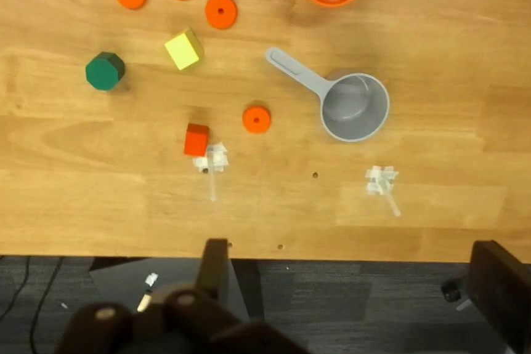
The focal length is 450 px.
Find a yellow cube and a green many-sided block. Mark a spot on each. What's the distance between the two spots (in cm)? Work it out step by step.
Yellow cube: pixel (183, 50), depth: about 53.5 cm
Green many-sided block: pixel (105, 70), depth: about 53.1 cm
Difference across the image: about 9.4 cm
Depth difference = 53.5 - 53.1 = 0.4 cm
Straight-line distance = sqrt(difference across the image^2 + depth difference^2) = sqrt(9.4^2 + 0.4^2) = 9.4 cm
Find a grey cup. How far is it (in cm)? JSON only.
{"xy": [355, 108], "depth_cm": 60.8}
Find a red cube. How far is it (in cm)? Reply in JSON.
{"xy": [196, 140], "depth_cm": 58.2}
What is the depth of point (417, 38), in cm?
57.6
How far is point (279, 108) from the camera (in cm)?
60.8
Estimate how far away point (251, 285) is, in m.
1.425
